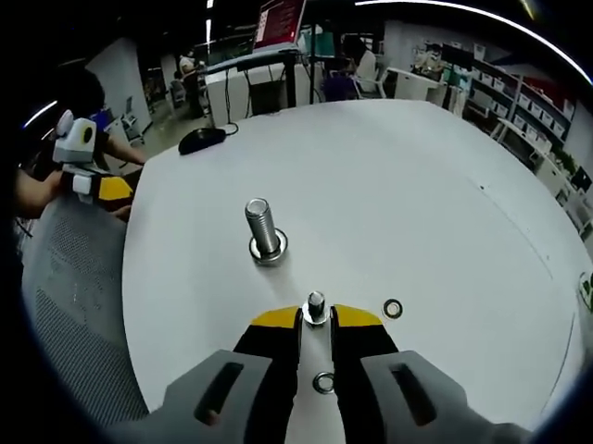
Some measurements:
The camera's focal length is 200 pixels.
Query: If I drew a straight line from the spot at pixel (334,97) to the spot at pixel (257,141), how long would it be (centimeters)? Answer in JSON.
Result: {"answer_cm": 203.0}
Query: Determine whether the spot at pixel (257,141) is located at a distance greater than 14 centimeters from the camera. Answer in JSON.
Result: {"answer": true}
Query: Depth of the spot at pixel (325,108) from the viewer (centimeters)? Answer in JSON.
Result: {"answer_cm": 47.6}
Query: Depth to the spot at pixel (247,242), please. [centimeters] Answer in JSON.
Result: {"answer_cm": 19.6}
